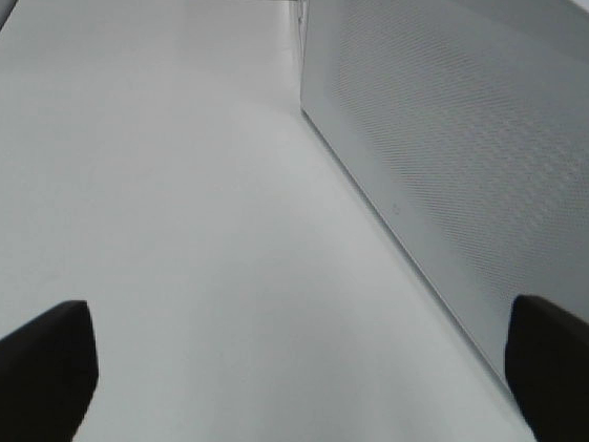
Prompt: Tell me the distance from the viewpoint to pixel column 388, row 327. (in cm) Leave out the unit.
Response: 40.1

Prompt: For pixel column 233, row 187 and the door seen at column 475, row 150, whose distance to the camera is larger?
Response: pixel column 233, row 187

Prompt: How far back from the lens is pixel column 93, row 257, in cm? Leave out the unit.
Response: 42.7

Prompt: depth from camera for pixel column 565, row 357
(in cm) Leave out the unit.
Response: 9.9

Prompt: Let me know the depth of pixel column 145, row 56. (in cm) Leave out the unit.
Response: 59.4

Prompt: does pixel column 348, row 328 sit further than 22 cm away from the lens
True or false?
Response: True.

